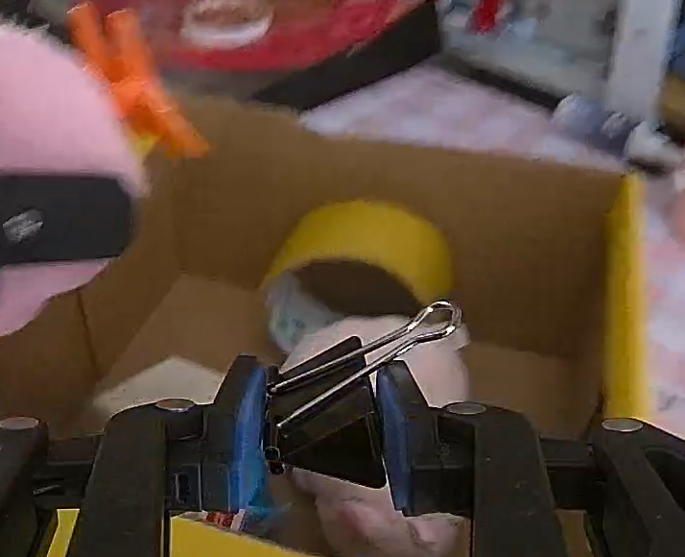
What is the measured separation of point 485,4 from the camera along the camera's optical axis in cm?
60.0

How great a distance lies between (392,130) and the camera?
573mm

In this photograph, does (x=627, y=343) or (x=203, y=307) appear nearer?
(x=627, y=343)

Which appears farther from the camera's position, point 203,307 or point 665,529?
point 203,307

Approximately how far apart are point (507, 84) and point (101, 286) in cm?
47.5

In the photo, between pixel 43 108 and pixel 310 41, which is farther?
pixel 310 41

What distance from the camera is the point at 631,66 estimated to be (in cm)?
53.8

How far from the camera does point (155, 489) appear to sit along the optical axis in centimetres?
7.6

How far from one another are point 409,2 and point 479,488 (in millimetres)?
612

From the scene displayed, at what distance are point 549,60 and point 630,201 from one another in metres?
0.456

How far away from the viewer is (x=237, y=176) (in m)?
0.359

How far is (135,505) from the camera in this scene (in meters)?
0.072

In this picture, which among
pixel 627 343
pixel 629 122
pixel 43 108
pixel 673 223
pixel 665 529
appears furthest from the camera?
pixel 629 122

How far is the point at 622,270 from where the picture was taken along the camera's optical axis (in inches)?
10.32

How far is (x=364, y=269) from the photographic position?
317mm

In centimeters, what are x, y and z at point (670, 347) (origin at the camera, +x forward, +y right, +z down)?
(38.2, 18.8, 4.3)

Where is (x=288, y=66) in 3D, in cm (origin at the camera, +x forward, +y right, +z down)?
(55.0, -4.3, -16.7)

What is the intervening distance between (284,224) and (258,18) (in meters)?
0.312

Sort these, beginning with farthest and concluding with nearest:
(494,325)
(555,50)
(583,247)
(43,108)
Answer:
(555,50) → (494,325) → (583,247) → (43,108)

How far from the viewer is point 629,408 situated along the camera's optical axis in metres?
0.200

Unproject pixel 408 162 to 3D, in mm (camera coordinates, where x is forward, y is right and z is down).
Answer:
(326, 30, -53)

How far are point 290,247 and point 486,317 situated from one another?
0.359ft

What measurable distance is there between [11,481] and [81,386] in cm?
27.4
